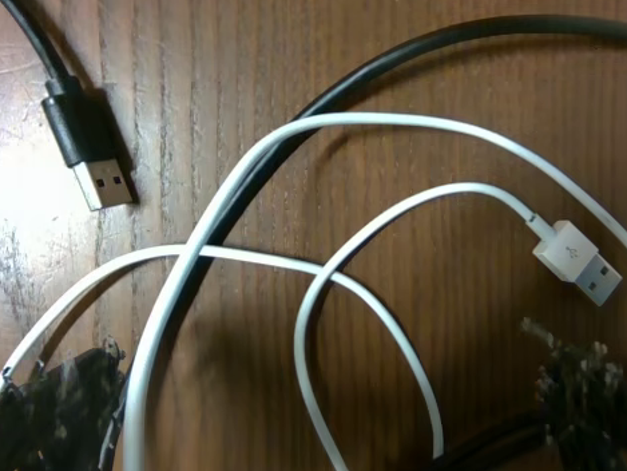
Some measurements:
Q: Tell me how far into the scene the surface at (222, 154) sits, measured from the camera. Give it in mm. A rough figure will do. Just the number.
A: 124
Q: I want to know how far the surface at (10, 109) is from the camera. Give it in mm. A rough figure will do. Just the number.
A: 120
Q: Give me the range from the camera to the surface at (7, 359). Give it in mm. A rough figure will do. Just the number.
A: 126
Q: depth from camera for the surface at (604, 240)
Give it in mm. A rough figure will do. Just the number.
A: 131
